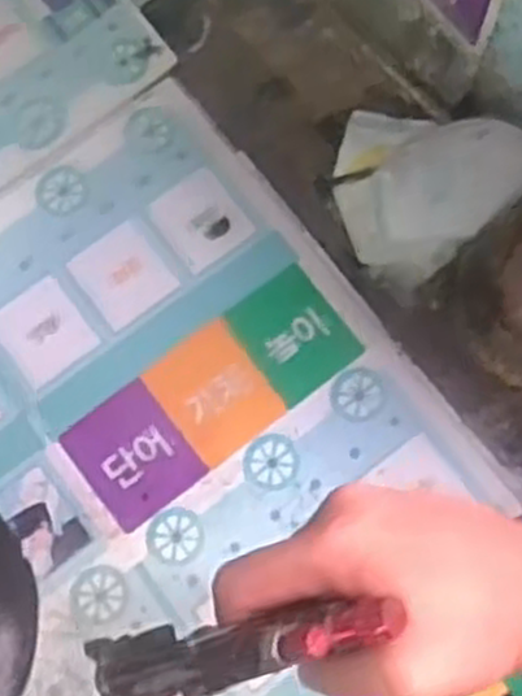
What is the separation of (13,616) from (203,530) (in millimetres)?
206

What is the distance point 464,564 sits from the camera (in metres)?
0.380

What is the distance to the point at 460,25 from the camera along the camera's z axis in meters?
0.693

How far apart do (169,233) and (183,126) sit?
0.090 meters

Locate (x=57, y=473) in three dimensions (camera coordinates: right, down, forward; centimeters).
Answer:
(-14.4, 8.9, 72.5)

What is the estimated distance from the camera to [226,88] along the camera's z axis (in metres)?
0.794

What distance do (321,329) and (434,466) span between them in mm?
130

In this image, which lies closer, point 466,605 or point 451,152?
point 466,605

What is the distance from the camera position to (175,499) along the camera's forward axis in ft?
2.357

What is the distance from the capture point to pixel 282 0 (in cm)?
80.3

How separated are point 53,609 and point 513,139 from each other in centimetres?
44.7

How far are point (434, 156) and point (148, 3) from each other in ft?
0.927

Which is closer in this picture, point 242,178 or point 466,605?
point 466,605

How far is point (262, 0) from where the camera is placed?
0.806 meters

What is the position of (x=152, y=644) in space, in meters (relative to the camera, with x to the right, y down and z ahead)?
(-0.043, 0.120, 0.410)

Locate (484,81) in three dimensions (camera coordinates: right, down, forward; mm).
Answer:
(162, -193, 713)

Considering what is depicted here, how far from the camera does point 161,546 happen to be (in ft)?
2.330

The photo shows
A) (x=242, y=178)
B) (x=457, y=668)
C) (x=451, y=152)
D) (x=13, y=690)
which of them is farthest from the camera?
(x=242, y=178)

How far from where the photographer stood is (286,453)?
28.33 inches

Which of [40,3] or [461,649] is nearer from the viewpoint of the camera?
[461,649]

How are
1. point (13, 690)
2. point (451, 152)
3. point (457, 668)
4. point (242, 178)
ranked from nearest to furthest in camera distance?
point (457, 668)
point (13, 690)
point (451, 152)
point (242, 178)

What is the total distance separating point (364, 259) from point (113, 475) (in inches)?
9.48

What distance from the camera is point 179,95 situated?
2.584 ft
